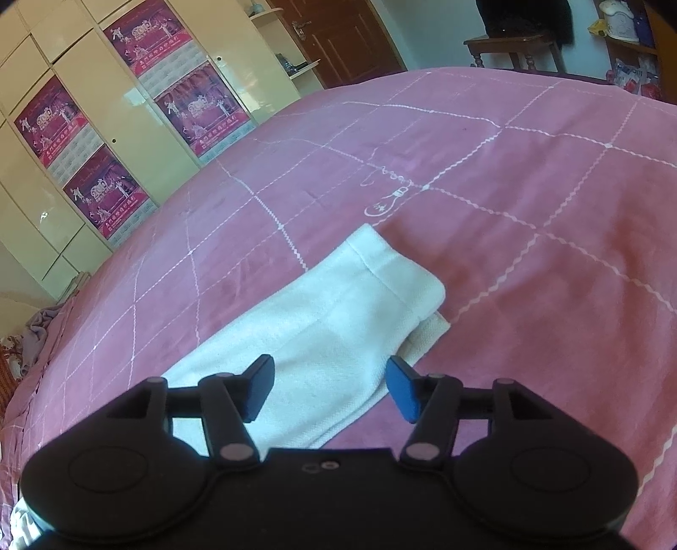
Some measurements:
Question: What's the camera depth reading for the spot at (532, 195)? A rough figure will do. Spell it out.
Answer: Twenty-two centimetres

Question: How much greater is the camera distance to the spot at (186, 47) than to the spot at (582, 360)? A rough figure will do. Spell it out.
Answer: One hundred fourteen centimetres

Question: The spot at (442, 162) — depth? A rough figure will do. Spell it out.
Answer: Thirty-two centimetres

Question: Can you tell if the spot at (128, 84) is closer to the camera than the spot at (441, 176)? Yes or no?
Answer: No

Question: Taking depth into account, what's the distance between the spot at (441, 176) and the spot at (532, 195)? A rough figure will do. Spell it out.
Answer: Eleven centimetres

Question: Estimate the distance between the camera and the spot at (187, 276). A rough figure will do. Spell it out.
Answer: Forty-seven centimetres

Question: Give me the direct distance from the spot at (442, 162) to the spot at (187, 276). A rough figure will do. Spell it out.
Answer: Forty-one centimetres

